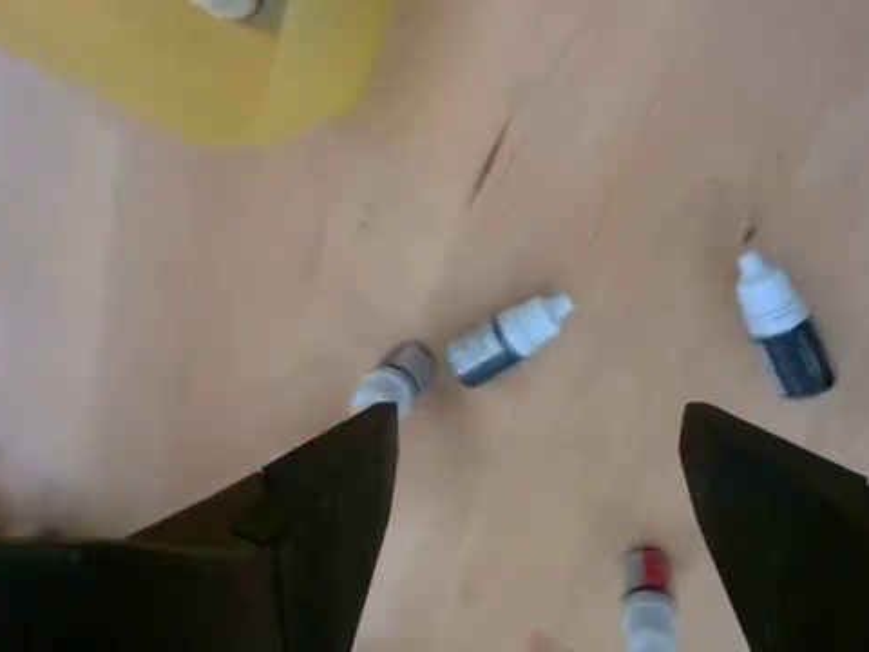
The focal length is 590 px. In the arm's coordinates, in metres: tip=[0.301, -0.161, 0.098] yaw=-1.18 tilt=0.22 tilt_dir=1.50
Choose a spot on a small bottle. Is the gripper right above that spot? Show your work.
Small bottle: pixel (522, 328)
Spot straight below the gripper: (564, 321)
Gap right in the picture ≈ -0.014 m
Gap up in the picture ≈ -0.002 m
Picture right, in the arm's axes = (cos(yaw), sin(yaw)) = (cos(-1.18), sin(-1.18)) = (0.381, -0.925)
Picture up, in the arm's axes = (-sin(yaw), cos(yaw)) = (0.925, 0.381)
Move = gap right × picture right + gap up × picture up = -0.014 × (0.381, -0.925) + (-0.002) × (0.925, 0.381) = (-0.007, 0.012) m
New position = tip + move = (0.301, -0.161) + (-0.007, 0.012) = (0.294, -0.149) m
Distance to move = √((-0.007)² + 0.012²) = 0.014 m
Lined up (within 0.02 m)? 0.014 < 0.02, so yes
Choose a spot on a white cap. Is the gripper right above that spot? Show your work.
White cap: pixel (772, 305)
Spot straight below the gripper: (564, 321)
Gap right in the picture ≈ 0.062 m
Gap up in the picture ≈ 0.009 m
Picture right, in the arm's axes = (cos(yaw), sin(yaw)) = (cos(-1.18), sin(-1.18)) = (0.381, -0.925)
Picture up, in the arm's axes = (-sin(yaw), cos(yaw)) = (0.925, 0.381)
Move = gap right × picture right + gap up × picture up = 0.062 × (0.381, -0.925) + 0.009 × (0.925, 0.381) = (0.032, -0.054) m
New position = tip + move = (0.301, -0.161) + (0.032, -0.054) = (0.333, -0.215) m
Distance to move = √(0.032² + (-0.054)²) = 0.063 m
Lined up (within 0.02 m)? 0.063 ≥ 0.02, so no
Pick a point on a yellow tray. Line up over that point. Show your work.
Yellow tray: pixel (238, 82)
Spot straight below the gripper: (564, 321)
Gap right in the picture ≈ -0.121 m
Gap up in the picture ≈ 0.082 m
Picture right, in the arm's axes = (cos(yaw), sin(yaw)) = (cos(-1.18), sin(-1.18)) = (0.381, -0.925)
Picture up, in the arm's axes = (-sin(yaw), cos(yaw)) = (0.925, 0.381)
Move = gap right × picture right + gap up × picture up = -0.121 × (0.381, -0.925) + 0.082 × (0.925, 0.381) = (0.030, 0.143) m
New position = tip + move = (0.301, -0.161) + (0.030, 0.143) = (0.331, -0.018) m
Distance to move = √(0.030² + 0.143²) = 0.146 m
Lined up before the move (within 0.02 m)? 0.146 ≥ 0.02, so no
